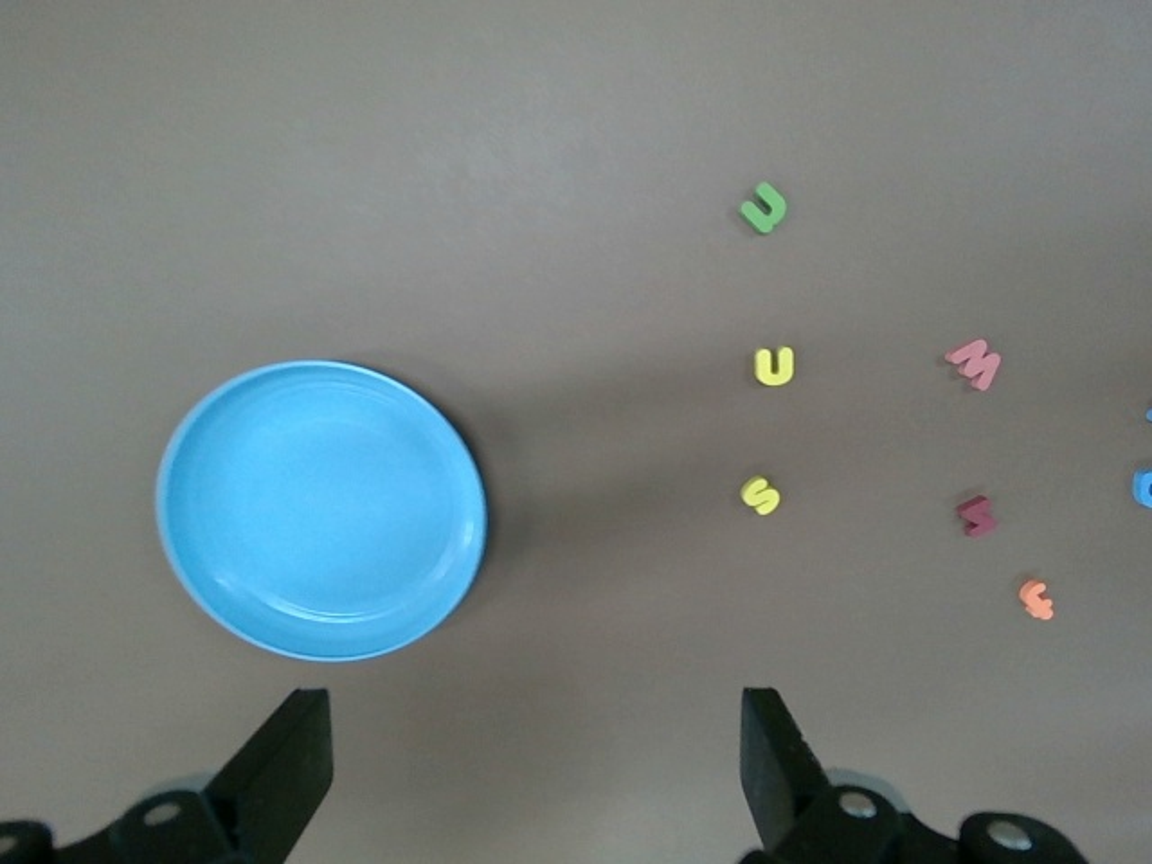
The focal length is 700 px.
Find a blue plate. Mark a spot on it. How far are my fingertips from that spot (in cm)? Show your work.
Where the fingertips would meet: pixel (537, 703), depth ≈ 16.4 cm
Blue plate: pixel (321, 494), depth ≈ 44.5 cm
Forward = object depth − fingertip depth = 44.5 − 16.4 = 28.1 cm
Right of the fingertips ≈ -15.6 cm
Down from the fingertips ≈ -2.8 cm
Total distance = √(forward² + right² + down²) = √(28.1² + (-15.6)² + (-2.8)²) = 32.3 cm
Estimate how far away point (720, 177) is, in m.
0.425
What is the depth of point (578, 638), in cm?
49.1
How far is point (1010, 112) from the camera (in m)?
0.429
